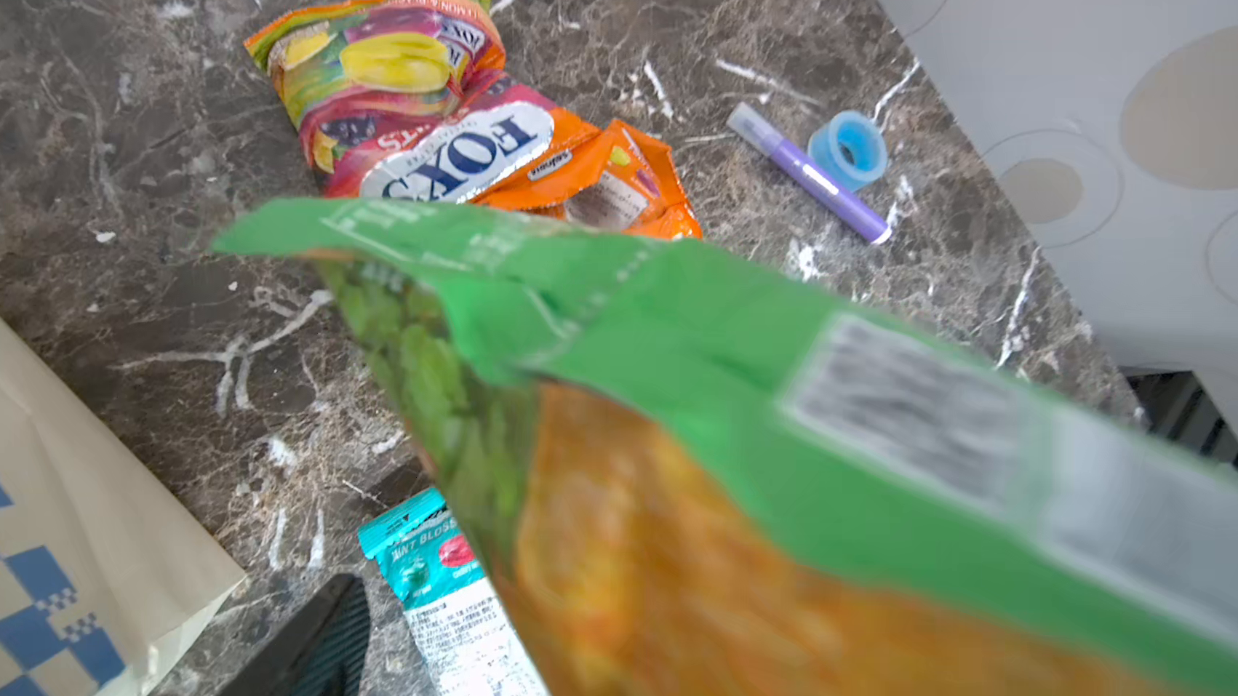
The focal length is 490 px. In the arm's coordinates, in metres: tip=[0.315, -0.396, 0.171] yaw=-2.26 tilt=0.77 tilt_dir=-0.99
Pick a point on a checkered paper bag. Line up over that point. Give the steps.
Checkered paper bag: pixel (46, 577)
Where the gripper would land: (470, 517)
Gap right in the image ≈ -0.112 m
Gap up in the image ≈ -0.001 m
Image right, in the arm's axes = (cos(yaw), sin(yaw)) = (cos(-2.26), sin(-2.26)) = (-0.636, -0.772)
Image up, in the arm's axes = (-sin(yaw), cos(yaw)) = (0.772, -0.636)
Move = gap right × image right + gap up × image up = -0.112 × (-0.636, -0.772) + (-0.001) × (0.772, -0.636) = (0.070, 0.087) m
Goal = tip + move = (0.315, -0.396) + (0.070, 0.087) = (0.385, -0.309) m
Distance to move = √(0.070² + 0.087²) = 0.112 m
Lined up to begin with (within 0.02 m)? 0.112 ≥ 0.02, so no
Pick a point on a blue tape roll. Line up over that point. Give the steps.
Blue tape roll: pixel (847, 148)
Where the gripper would land: (470, 517)
Gap right in the image ≈ 0.247 m
Gap up in the image ≈ 0.218 m
Image right, in the arm's axes = (cos(yaw), sin(yaw)) = (cos(-2.26), sin(-2.26)) = (-0.636, -0.772)
Image up, in the arm's axes = (-sin(yaw), cos(yaw)) = (0.772, -0.636)
Move = gap right × image right + gap up × image up = 0.247 × (-0.636, -0.772) + 0.218 × (0.772, -0.636) = (0.011, -0.329) m
Goal = tip + move = (0.315, -0.396) + (0.011, -0.329) = (0.326, -0.725) m
Distance to move = √(0.011² + (-0.329)²) = 0.329 m
Lined up to begin with (within 0.02 m)? 0.329 ≥ 0.02, so no
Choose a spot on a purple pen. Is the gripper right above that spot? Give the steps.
Purple pen: pixel (754, 129)
Where the gripper would land: (470, 517)
Gap right in the image ≈ 0.175 m
Gap up in the image ≈ 0.221 m
Image right, in the arm's axes = (cos(yaw), sin(yaw)) = (cos(-2.26), sin(-2.26)) = (-0.636, -0.772)
Image up, in the arm's axes = (-sin(yaw), cos(yaw)) = (0.772, -0.636)
Move = gap right × image right + gap up × image up = 0.175 × (-0.636, -0.772) + 0.221 × (0.772, -0.636) = (0.059, -0.276) m
Goal = tip + move = (0.315, -0.396) + (0.059, -0.276) = (0.374, -0.672) m
Distance to move = √(0.059² + (-0.276)²) = 0.282 m
Lined up (within 0.02 m)? 0.282 ≥ 0.02, so no
